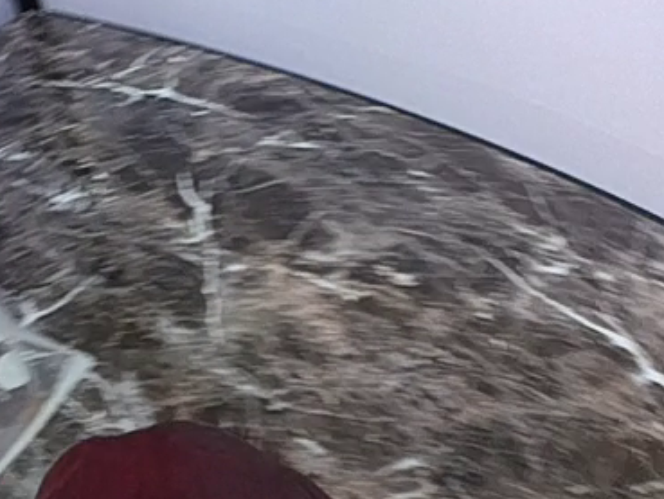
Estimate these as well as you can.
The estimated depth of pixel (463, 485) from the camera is 30 centimeters.
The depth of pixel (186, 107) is 53 centimeters.
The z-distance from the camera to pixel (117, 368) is 34 centimeters.
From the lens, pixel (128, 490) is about 8 centimeters away.
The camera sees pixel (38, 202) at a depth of 44 centimeters.
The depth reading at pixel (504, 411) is 33 centimeters.
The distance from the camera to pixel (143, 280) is 39 centimeters.
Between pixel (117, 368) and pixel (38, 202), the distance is 18 centimeters.
